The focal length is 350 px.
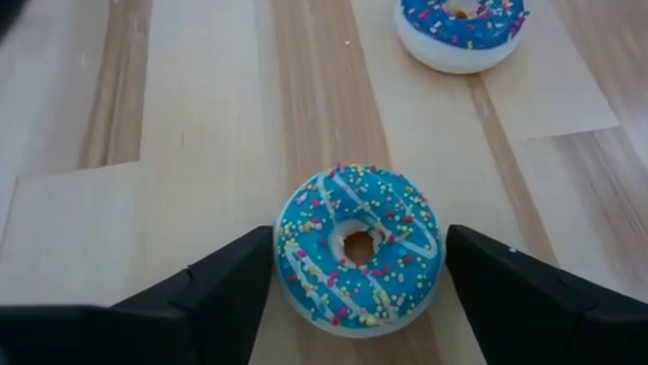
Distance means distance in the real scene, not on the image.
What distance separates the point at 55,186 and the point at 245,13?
8.8cm

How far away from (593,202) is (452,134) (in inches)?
1.76

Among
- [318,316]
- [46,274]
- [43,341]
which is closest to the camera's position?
[43,341]

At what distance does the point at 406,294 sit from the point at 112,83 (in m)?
0.119

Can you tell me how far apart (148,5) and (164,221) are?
0.293 ft

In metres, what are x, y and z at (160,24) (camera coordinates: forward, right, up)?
(0.132, -0.062, 0.060)

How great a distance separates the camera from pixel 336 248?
85mm

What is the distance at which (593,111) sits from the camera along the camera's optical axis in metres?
0.110

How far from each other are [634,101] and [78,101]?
0.612 ft

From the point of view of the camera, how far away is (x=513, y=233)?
97mm

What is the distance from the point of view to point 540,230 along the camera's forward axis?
3.80 inches

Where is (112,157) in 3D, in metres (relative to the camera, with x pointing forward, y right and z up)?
(0.112, -0.068, 0.008)

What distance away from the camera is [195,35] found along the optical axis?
0.129 meters

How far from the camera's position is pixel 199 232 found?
10.1 centimetres

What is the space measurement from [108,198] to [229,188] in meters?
0.037

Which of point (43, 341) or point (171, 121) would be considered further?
point (171, 121)

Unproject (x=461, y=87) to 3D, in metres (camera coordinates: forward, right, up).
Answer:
(0.115, 0.046, 0.032)

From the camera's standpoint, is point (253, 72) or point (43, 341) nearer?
point (43, 341)

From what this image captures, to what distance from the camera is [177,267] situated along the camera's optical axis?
9.8cm

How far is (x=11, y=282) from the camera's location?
9.8 centimetres

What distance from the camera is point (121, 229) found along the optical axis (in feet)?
0.336

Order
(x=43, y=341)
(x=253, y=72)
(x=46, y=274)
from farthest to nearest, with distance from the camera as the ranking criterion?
(x=253, y=72) → (x=46, y=274) → (x=43, y=341)
